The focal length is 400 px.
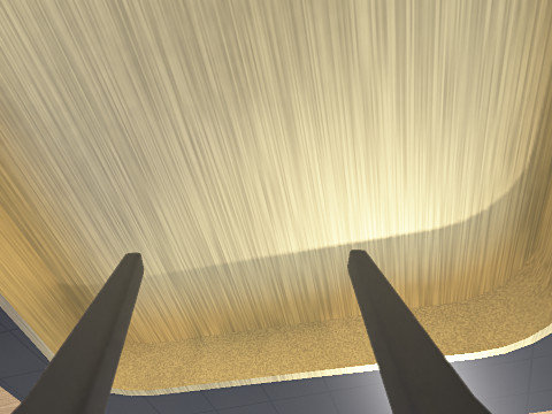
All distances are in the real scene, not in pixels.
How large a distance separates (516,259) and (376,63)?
0.498 feet

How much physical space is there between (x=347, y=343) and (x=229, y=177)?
0.133 meters

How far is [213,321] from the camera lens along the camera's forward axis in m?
0.271

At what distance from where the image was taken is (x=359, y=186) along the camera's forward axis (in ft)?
0.693

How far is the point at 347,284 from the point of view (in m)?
0.255

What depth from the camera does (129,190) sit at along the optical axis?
0.205m

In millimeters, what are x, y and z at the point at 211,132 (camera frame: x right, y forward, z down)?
(-31, 188, -35)

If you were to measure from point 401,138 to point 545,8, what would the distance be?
0.070 m

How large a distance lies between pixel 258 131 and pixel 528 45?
11.6 cm

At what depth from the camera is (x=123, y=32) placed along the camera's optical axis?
16.0 centimetres

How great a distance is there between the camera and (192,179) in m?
0.203

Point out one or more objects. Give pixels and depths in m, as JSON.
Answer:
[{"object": "tray", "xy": [254, 168], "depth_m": 0.201}]

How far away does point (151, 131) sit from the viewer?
186 mm

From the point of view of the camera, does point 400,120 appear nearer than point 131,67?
No

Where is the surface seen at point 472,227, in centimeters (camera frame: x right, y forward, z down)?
(10.7, 23.1, 1.1)

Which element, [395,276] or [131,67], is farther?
[395,276]

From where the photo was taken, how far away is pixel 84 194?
0.205 meters
